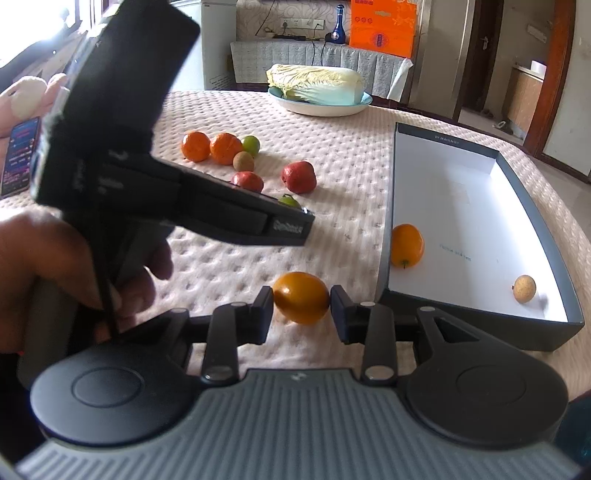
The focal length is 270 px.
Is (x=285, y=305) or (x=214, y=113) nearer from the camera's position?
(x=285, y=305)

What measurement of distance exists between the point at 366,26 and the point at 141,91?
70.51 inches

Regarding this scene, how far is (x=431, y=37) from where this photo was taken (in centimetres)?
149.9

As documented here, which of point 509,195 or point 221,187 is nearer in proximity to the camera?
point 221,187

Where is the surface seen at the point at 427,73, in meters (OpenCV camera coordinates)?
(0.979, -1.169, 1.692)

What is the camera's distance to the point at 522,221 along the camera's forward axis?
9.20 inches

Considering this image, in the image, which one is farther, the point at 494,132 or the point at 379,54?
the point at 494,132

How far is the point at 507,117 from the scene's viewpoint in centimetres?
241.6

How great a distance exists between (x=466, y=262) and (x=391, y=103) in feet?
5.562

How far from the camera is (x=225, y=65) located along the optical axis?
1757 mm

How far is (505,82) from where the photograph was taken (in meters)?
2.313

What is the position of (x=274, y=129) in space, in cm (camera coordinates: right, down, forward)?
(-3.9, -15.3, 41.2)

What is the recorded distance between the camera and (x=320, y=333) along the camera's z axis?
16.6cm

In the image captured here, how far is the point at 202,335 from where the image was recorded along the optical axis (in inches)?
3.35

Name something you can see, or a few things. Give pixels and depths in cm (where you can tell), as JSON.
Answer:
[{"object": "grey box", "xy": [477, 325]}, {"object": "yellow-orange fruit", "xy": [301, 297], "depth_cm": 12.7}]

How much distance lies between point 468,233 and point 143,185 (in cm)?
27.6

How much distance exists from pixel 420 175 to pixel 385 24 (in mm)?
1541

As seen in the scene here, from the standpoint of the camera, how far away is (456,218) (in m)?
0.259
